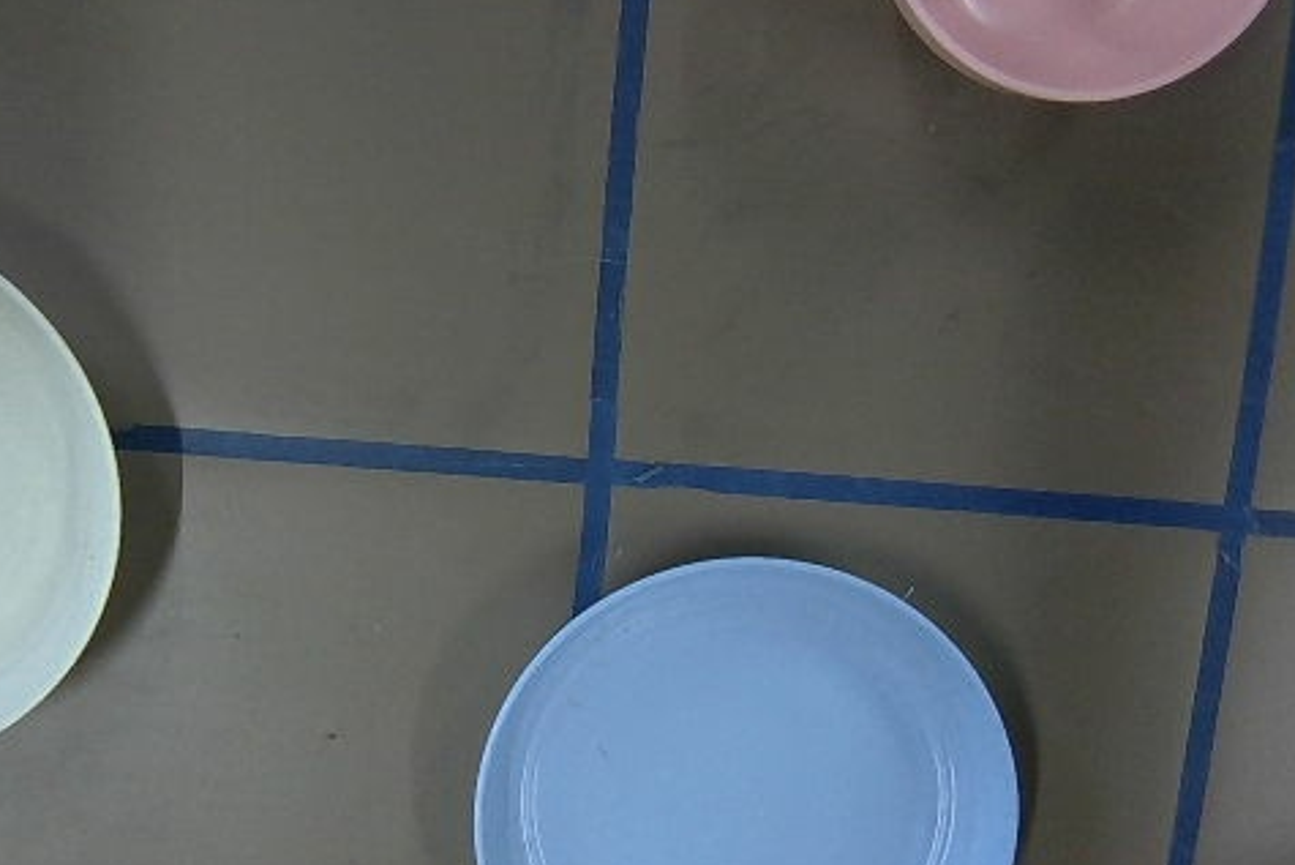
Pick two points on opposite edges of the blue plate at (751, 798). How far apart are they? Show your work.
Actual size ~ 20.3 cm
Edge pixels: (475, 818), (1018, 818)
Size in the image = 1018 - 475 = 543 px
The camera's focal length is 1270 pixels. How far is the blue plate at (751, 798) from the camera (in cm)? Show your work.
Depth = focal length * actual size / size in the image = 1270 * 20.3 / 543 = 47.5 cm
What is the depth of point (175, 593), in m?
0.479
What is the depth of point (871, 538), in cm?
47.4
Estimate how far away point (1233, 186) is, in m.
0.454
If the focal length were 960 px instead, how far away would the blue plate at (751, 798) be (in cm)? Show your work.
Depth = focal length * actual size / size in the image = 960 * 20.3 / 543 = 35.9 cm
